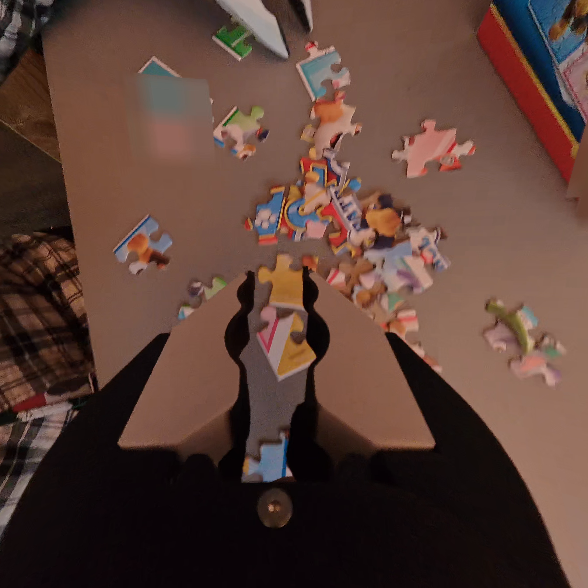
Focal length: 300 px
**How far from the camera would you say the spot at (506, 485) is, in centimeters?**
5.8 centimeters

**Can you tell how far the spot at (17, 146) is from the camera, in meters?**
1.147 meters

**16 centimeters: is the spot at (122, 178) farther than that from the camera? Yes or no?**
Yes

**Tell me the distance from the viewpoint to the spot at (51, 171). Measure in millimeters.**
1115 millimeters

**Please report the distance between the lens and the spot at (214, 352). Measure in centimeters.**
8.5 centimeters

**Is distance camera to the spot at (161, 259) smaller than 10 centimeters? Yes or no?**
No

